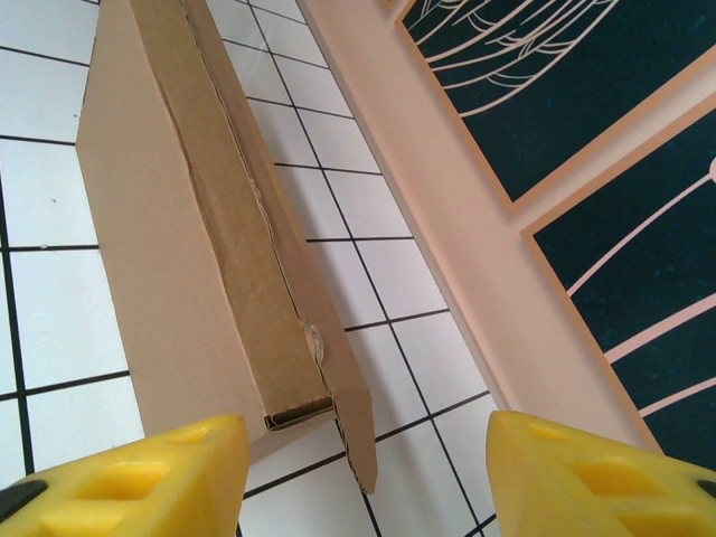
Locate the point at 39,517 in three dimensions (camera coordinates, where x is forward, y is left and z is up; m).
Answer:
(0.057, 0.041, -0.032)

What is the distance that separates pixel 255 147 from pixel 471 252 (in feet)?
1.18

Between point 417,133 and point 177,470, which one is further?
point 417,133

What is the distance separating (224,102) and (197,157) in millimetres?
48

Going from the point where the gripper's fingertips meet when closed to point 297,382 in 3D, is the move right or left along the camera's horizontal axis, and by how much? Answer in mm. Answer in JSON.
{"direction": "left", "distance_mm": 26}

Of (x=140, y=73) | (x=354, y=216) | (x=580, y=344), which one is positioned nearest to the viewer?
(x=140, y=73)

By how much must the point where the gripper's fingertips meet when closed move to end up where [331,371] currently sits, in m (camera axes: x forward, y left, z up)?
(0.088, 0.013, -0.006)

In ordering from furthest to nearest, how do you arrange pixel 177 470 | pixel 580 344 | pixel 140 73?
pixel 580 344 → pixel 140 73 → pixel 177 470

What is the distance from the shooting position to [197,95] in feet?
0.74

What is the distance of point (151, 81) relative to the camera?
0.723ft

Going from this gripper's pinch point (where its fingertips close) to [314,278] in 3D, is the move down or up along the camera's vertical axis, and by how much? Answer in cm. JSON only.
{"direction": "up", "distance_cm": 3.2}

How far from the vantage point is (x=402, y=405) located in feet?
1.32

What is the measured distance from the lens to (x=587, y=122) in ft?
1.40

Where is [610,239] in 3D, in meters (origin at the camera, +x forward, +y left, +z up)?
(0.416, -0.240, 0.031)

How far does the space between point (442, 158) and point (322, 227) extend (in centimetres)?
19.5

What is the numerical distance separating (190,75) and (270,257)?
0.12 m

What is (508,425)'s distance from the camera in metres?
0.08

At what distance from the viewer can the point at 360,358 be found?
0.41 meters

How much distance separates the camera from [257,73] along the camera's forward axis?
0.55 m

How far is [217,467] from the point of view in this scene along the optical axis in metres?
0.08

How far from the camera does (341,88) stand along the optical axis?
642 mm

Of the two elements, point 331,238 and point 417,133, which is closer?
point 331,238

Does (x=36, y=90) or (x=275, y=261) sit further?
(x=36, y=90)

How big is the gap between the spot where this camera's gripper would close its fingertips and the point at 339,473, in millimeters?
272

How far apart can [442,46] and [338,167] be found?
20.1 cm

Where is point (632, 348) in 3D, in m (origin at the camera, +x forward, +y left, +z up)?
(0.407, -0.256, -0.070)

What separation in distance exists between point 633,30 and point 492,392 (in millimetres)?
371
